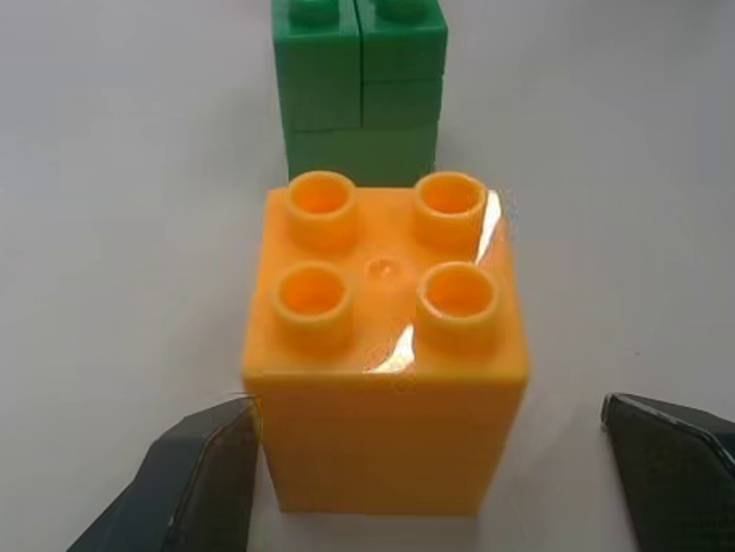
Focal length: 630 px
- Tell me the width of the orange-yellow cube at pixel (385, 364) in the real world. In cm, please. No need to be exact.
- 3cm
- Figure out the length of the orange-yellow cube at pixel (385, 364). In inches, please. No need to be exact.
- 2in
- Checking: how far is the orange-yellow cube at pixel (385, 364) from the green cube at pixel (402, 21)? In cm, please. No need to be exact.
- 7cm
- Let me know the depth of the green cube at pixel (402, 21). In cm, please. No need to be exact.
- 11cm
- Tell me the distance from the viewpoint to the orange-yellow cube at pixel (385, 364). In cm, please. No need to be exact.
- 7cm
